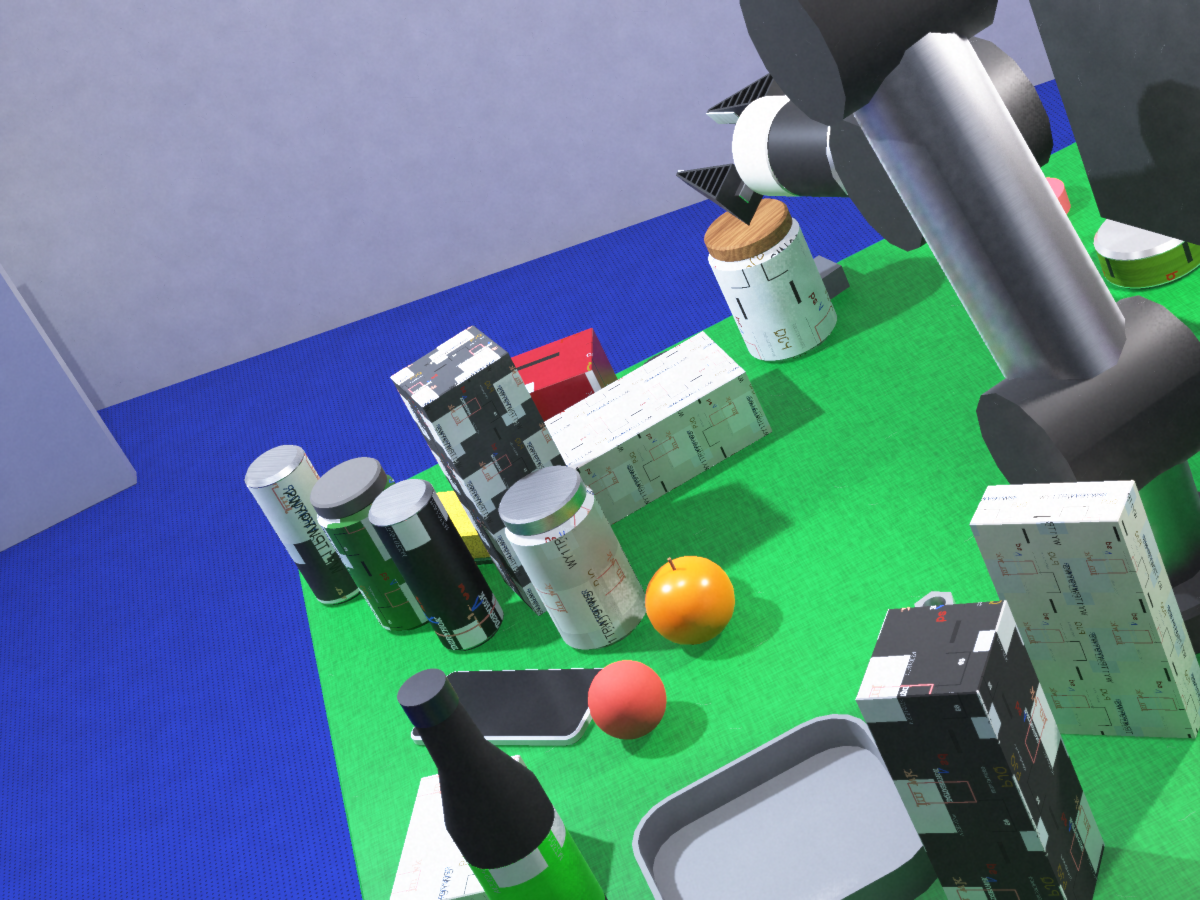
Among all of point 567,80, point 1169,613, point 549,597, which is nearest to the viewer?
point 1169,613

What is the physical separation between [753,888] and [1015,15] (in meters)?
3.01

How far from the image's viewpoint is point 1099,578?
118.1 cm

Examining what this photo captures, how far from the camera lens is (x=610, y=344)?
392.9cm

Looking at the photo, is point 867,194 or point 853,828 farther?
point 867,194

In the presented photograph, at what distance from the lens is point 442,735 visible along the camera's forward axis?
117.6 centimetres

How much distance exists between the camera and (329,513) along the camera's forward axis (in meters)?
1.61

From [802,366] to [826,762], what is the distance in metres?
0.49

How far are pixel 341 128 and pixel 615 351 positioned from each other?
0.79m

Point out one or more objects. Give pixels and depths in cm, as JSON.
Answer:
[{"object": "can", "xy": [298, 520], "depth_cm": 169.2}, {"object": "phone", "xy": [525, 704], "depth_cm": 151.1}]

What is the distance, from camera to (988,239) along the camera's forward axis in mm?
1212

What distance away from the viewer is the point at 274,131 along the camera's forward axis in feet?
13.91

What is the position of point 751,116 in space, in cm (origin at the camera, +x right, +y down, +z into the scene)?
(10.9, -24.1, 152.5)

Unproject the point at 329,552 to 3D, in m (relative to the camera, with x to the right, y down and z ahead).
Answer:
(-0.219, 0.083, 1.712)

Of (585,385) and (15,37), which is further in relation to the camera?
(15,37)

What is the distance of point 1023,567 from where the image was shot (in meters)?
1.20

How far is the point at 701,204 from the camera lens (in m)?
4.25

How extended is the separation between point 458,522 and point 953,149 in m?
0.64
